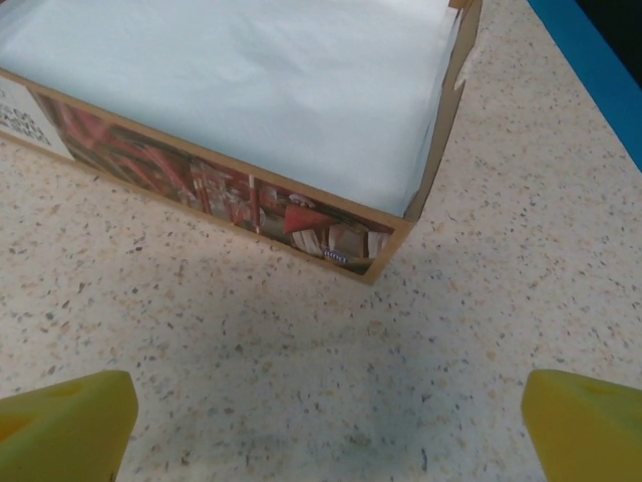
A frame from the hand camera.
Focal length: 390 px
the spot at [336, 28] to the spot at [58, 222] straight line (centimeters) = 18.9
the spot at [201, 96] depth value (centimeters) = 19.8
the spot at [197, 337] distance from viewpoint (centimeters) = 16.4
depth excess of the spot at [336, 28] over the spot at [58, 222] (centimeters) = 6.4
